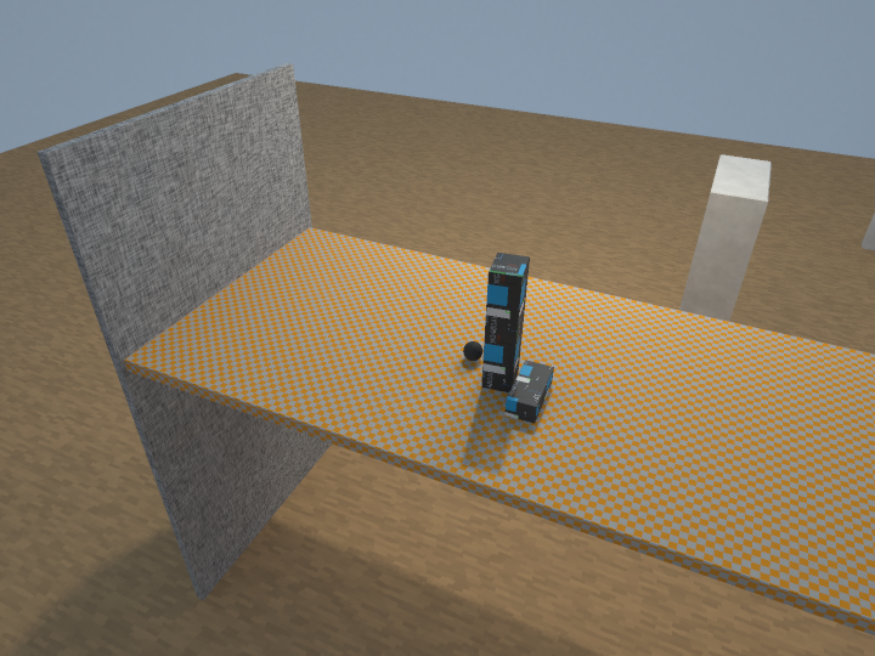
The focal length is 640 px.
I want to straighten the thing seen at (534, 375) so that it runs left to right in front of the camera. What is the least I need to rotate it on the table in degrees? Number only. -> 68
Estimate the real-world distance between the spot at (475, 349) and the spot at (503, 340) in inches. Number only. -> 5.1
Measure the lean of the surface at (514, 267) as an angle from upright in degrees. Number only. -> 90
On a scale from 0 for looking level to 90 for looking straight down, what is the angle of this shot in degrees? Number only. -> 35
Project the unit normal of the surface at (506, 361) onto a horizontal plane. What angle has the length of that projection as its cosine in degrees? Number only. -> 0
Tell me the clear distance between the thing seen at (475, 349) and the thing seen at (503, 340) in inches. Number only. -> 0.8
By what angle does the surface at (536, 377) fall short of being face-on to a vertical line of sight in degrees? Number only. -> 0
